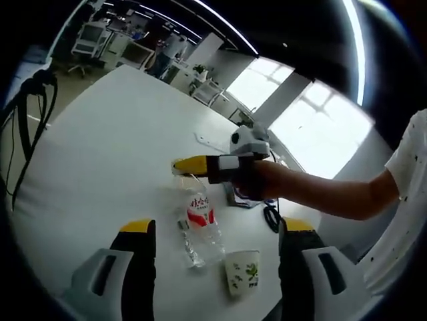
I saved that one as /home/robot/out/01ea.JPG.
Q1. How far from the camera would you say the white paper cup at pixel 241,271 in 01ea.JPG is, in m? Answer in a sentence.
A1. Measured from the camera, the white paper cup at pixel 241,271 in 01ea.JPG is 0.17 m away.

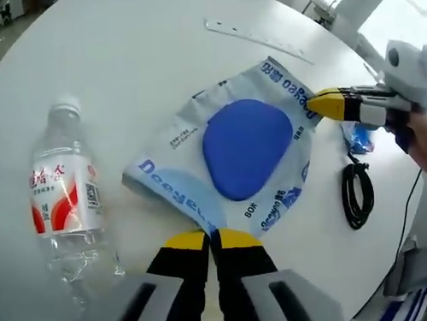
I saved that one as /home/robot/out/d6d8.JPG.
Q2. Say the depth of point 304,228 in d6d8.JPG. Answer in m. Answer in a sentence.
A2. Point 304,228 in d6d8.JPG is at a depth of 0.18 m.

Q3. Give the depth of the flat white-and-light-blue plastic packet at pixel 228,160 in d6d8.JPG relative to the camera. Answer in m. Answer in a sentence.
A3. The flat white-and-light-blue plastic packet at pixel 228,160 in d6d8.JPG sits 0.15 m from the camera.

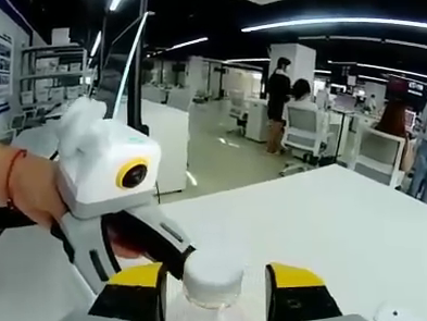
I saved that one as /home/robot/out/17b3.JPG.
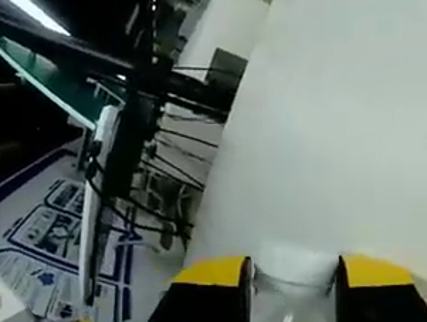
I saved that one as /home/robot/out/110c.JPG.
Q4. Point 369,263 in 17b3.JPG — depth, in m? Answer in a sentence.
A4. The distance from the camera to point 369,263 in 17b3.JPG is 0.32 m.

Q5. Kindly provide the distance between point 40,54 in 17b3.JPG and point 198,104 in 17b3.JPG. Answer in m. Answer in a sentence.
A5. The distance from point 40,54 in 17b3.JPG to point 198,104 in 17b3.JPG is 3.77 m.

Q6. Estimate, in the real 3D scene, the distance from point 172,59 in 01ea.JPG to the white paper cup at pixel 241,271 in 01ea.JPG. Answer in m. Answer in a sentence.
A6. As the crow flies, point 172,59 in 01ea.JPG to the white paper cup at pixel 241,271 in 01ea.JPG is 2.94 m.

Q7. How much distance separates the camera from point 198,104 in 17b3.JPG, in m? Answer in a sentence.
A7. Along the camera's viewing axis, point 198,104 in 17b3.JPG is 5.22 m out.

